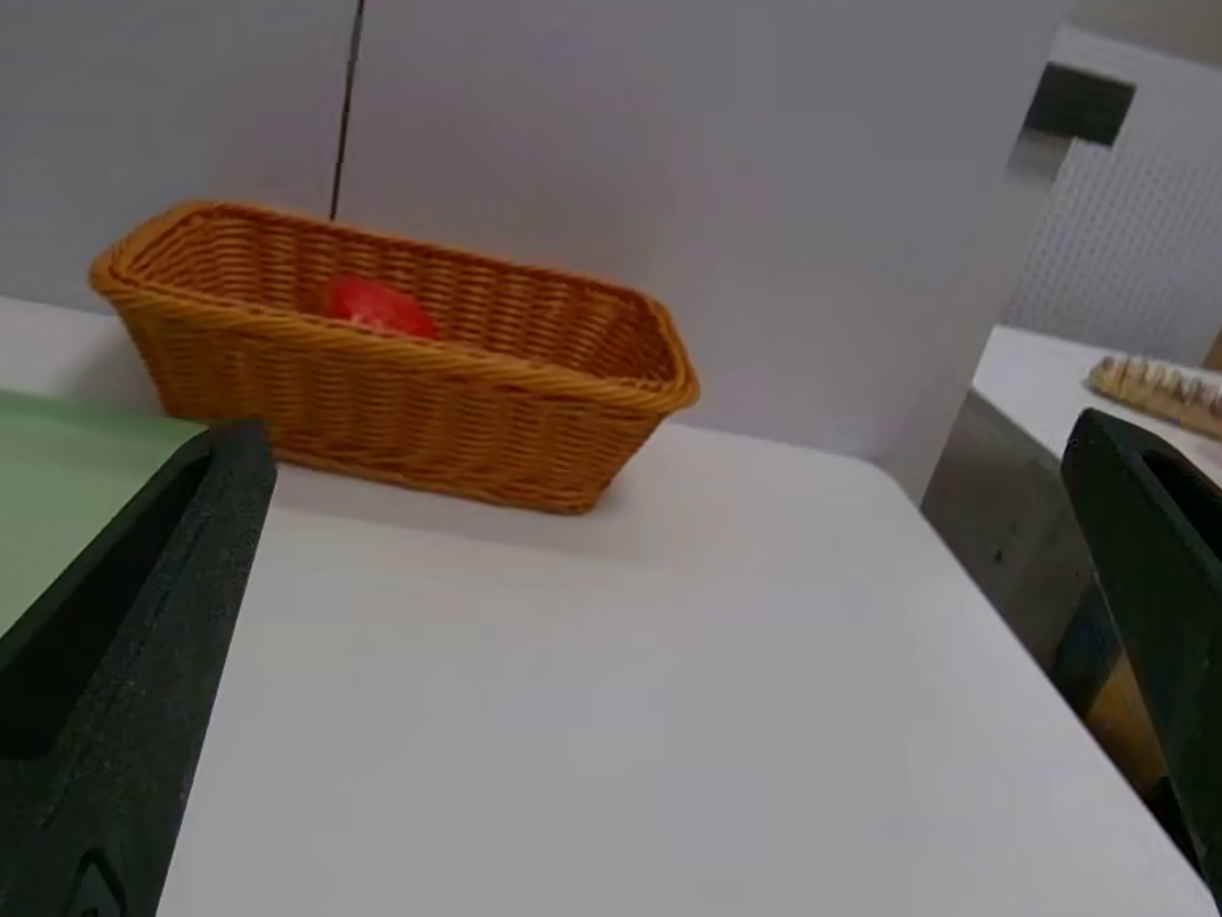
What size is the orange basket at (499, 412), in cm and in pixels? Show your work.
Physical size: about 25.5 cm
Edges: (105, 298), (662, 418)
Size in pixels = sqrt((662 - 105)^2 + (418 - 298)^2) = 570 px
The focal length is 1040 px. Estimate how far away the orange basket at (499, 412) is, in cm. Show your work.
Distance = focal length * physical size / size in pixels = 1040 * 25.5 / 570 = 46.5 cm
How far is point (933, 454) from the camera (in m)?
0.736
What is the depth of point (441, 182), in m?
0.623
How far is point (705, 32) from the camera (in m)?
0.592
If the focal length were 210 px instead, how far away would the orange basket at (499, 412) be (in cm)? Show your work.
Distance = focal length * physical size / size in pixels = 210 * 25.5 / 570 = 9.4 cm
